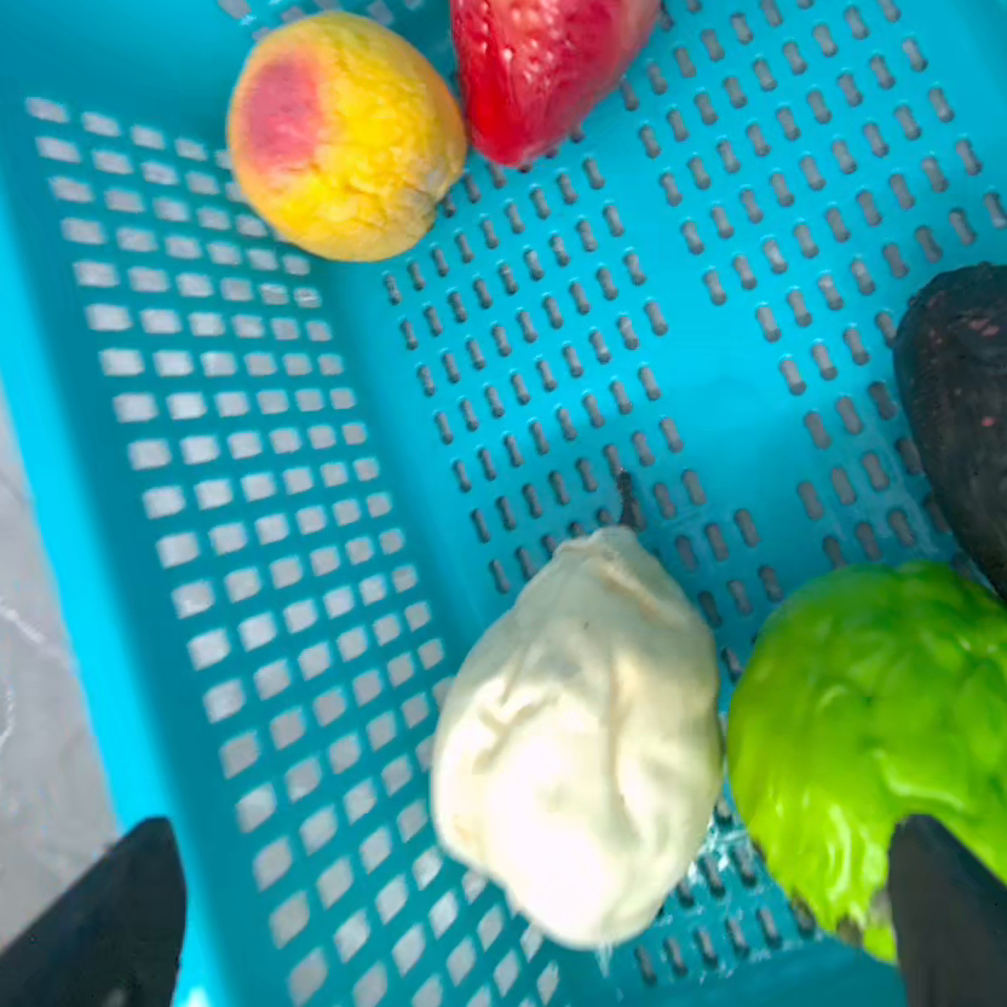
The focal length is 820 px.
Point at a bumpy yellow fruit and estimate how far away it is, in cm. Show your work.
Pixel: (347, 126)
Edges: (284, 237), (400, 38)
Apparent size = sqrt((400 - 284)^2 + (237 - 38)^2) = 230 px
Physical size ≈ 5.8 cm
Distance from the camera = focal length * physical size / apparent size = 820 * 5.8 / 230 = 20.7 cm
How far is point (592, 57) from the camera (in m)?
0.207
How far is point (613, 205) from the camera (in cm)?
24.3
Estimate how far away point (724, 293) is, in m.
0.233
